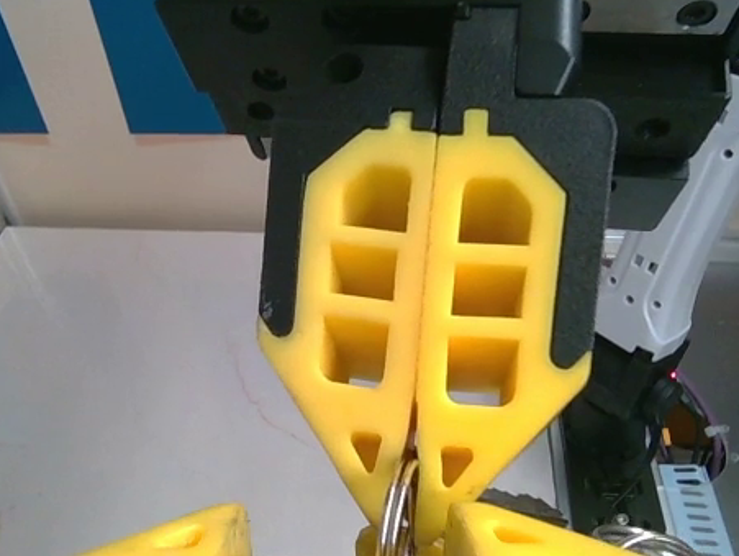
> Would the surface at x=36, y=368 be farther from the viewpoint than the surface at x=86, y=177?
nope
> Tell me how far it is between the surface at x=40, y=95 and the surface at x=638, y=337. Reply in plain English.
0.720 metres or so.
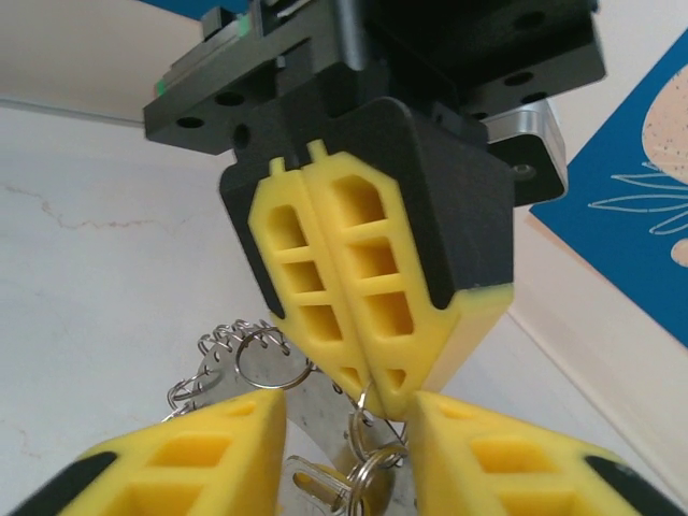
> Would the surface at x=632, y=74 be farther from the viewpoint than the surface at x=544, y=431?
yep
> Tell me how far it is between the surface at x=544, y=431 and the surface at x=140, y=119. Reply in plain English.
0.735 metres or so.
